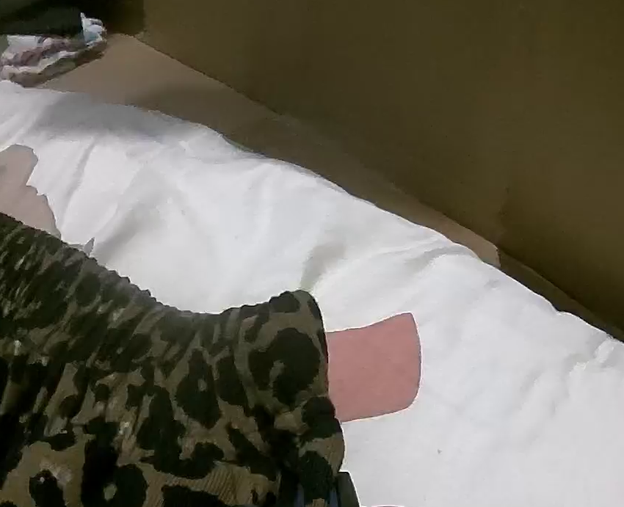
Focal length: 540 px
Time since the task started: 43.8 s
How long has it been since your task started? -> 43.8 s
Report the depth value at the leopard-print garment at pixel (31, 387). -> about 17.9 cm
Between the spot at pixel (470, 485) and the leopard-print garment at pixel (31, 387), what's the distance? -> about 16.6 cm
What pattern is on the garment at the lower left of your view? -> Leopard print
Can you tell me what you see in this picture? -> I see a leopard-print garment with a gathered edge lying on white fabric that has a pink patch and a beige patch, beside a brown wall that looks like cardboard.
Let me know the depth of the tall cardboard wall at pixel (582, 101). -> about 22.2 cm
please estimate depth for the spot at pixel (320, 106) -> about 39.8 cm
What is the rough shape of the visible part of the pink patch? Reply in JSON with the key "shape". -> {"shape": "rectangular"}
